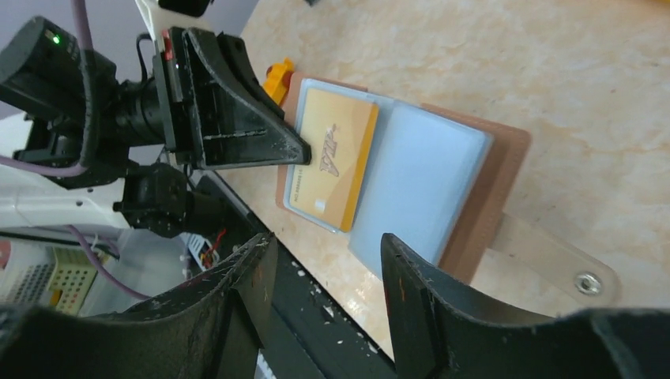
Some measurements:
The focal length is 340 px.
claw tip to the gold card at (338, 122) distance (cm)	9.4
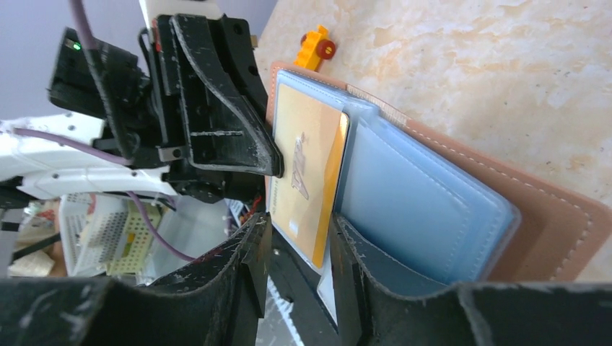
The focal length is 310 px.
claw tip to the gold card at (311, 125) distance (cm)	4.4
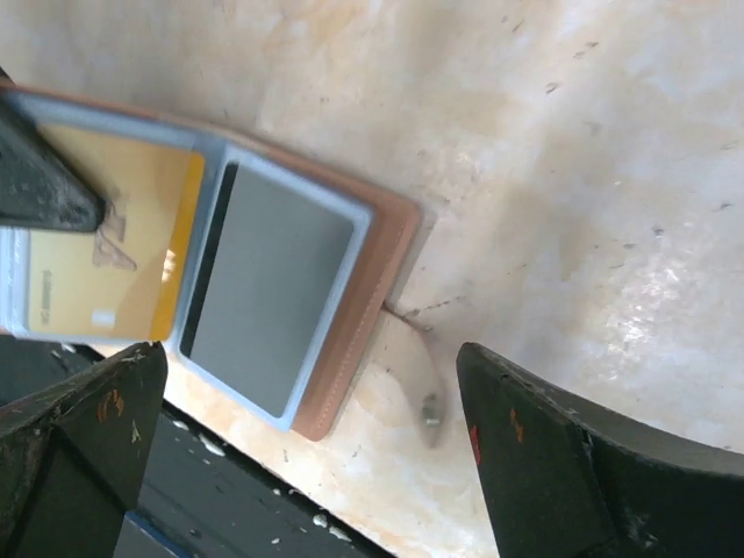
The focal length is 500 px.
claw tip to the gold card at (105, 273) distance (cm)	8.9
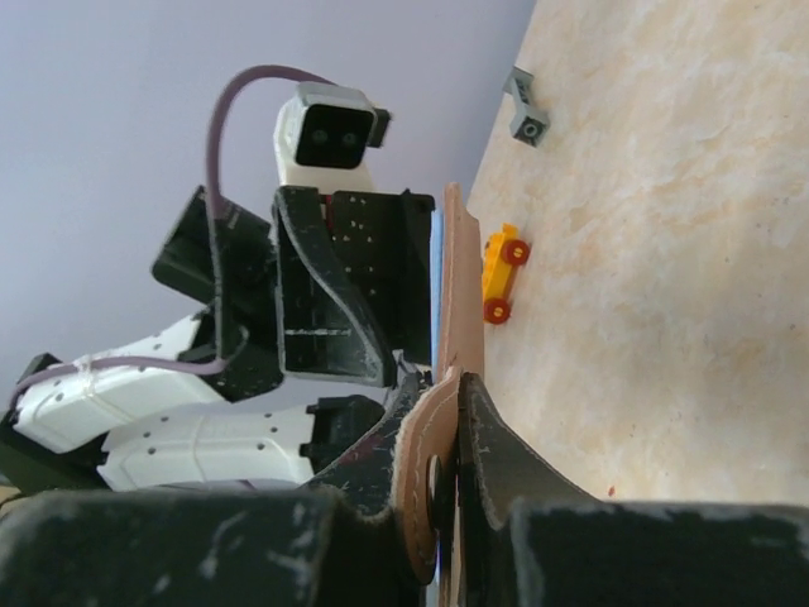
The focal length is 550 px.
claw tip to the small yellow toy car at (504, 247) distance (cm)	42.8
